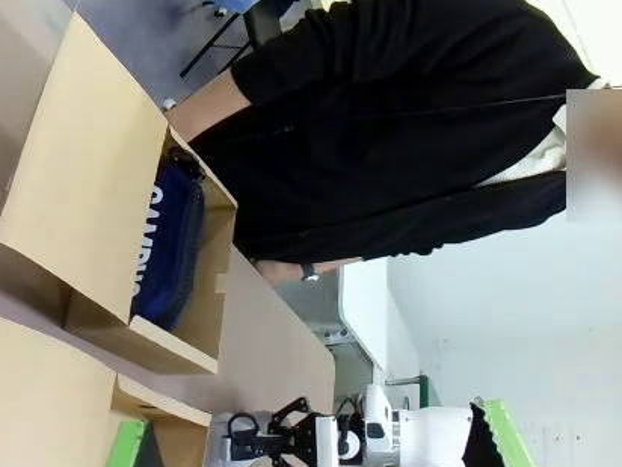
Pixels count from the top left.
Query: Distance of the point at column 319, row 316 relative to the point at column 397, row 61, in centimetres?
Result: 97.1 centimetres
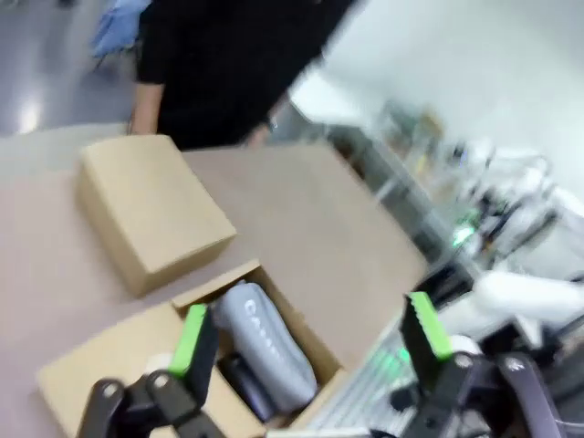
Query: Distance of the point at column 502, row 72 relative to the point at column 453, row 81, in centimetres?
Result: 55.1 centimetres
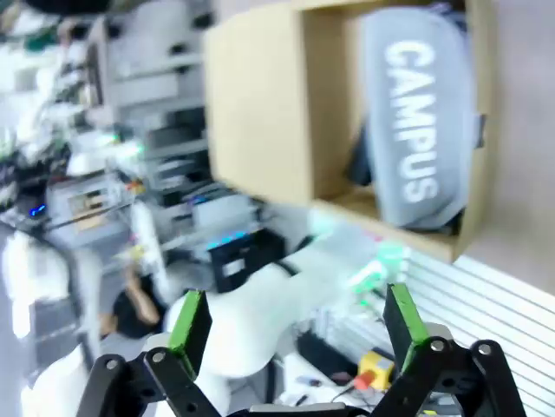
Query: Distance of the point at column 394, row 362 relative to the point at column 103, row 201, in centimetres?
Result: 245.8 centimetres
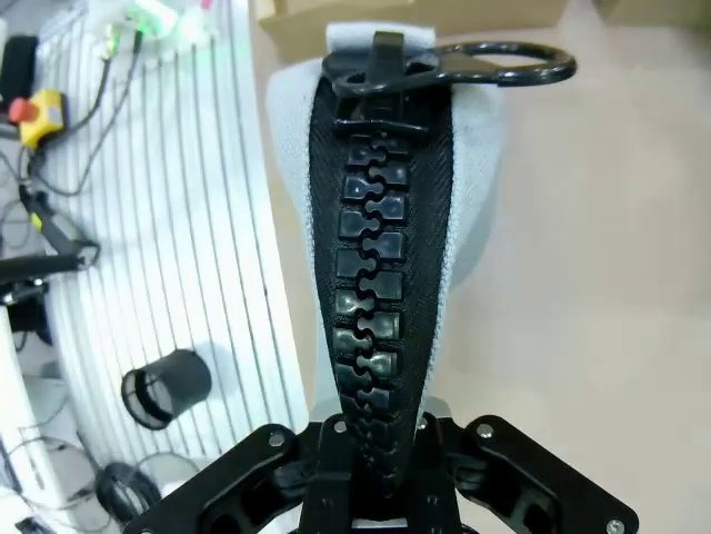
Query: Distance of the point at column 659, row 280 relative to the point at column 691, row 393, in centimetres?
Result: 12.5 centimetres
